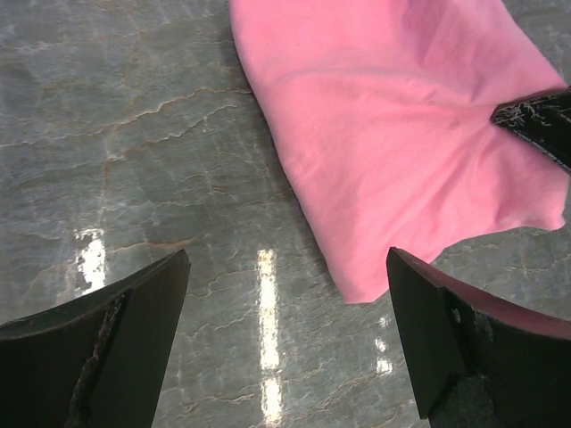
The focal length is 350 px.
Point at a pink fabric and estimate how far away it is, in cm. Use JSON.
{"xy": [377, 93], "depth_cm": 24.6}
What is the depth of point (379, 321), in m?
0.302
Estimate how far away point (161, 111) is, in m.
0.248
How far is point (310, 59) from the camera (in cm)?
24.7
